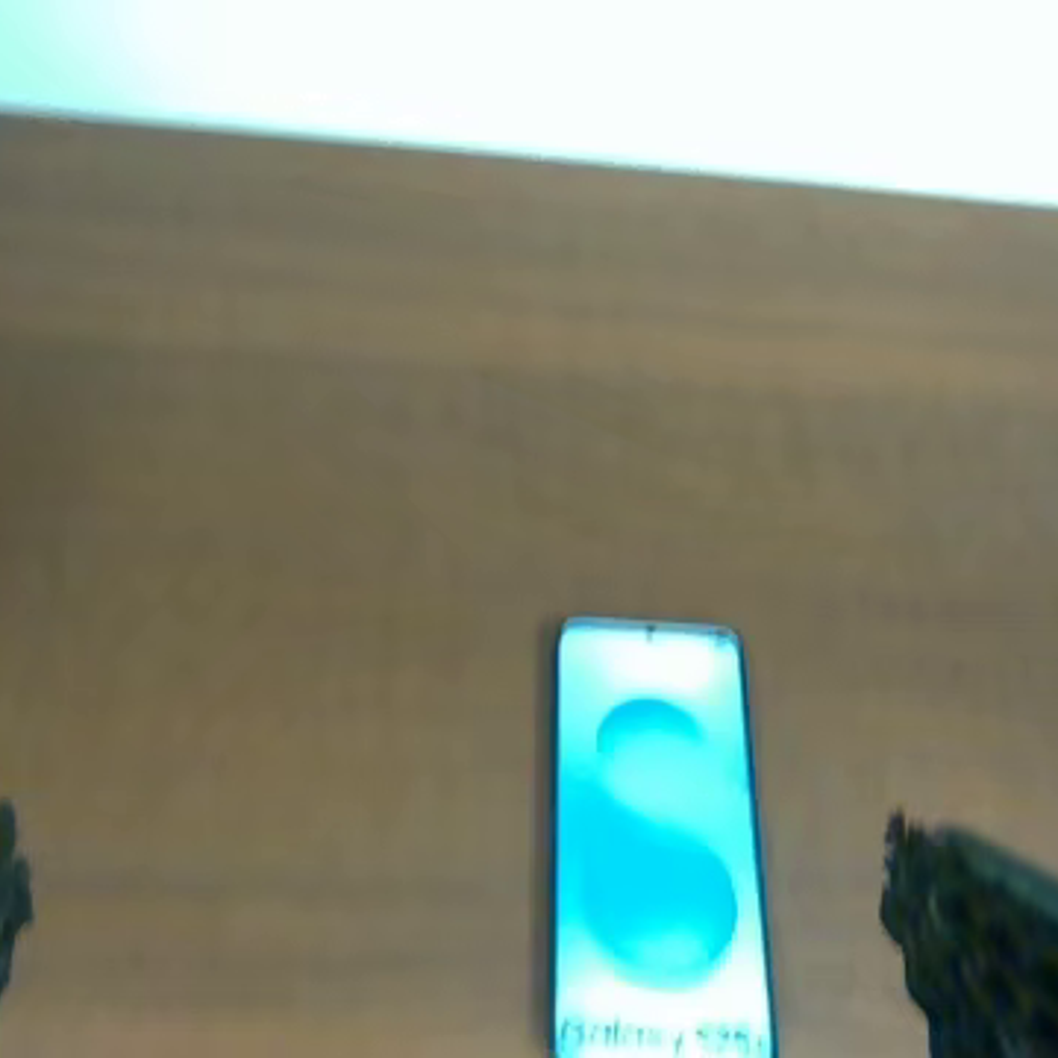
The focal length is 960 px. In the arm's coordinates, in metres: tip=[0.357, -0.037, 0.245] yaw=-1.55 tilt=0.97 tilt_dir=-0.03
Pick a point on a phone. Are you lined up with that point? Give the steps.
Phone: at (659, 894)
Where the gripper would land if lowered vertically: (418, 1007)
Offset right in the picture ≈ 0.083 m
Offset up in the picture ≈ 0.035 m
Picture right, in the arm's axes = (cos(yaw), sin(yaw)) = (cos(-1.55), sin(-1.55)) = (0.021, -1.000)
Picture up, in the arm's axes = (-sin(yaw), cos(yaw)) = (1.000, 0.021)
Move = offset right · picture right + offset up · picture up = 0.083 · (0.021, -1.000) + 0.035 · (1.000, 0.021) = (0.037, -0.082) m
New position = tip + move = (0.357, -0.037) + (0.037, -0.082) = (0.394, -0.119) m
Length of the move = √(0.037² + (-0.082)²) = 0.090 m
Lined up (within 0.02 m)? 0.090 ≥ 0.02, so no
